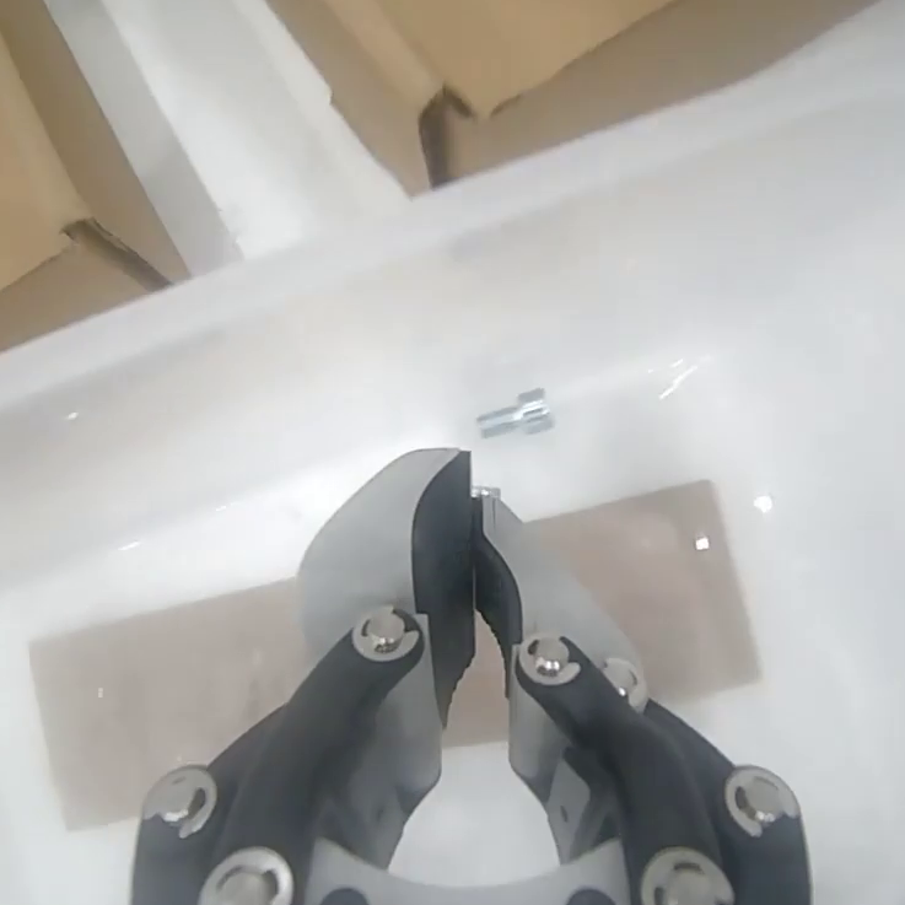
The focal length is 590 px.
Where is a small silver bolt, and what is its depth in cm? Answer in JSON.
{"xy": [516, 424], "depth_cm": 18.1}
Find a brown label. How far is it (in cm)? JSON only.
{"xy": [639, 597], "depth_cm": 17.5}
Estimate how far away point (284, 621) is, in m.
0.178
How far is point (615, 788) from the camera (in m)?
0.074
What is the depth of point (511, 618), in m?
0.109
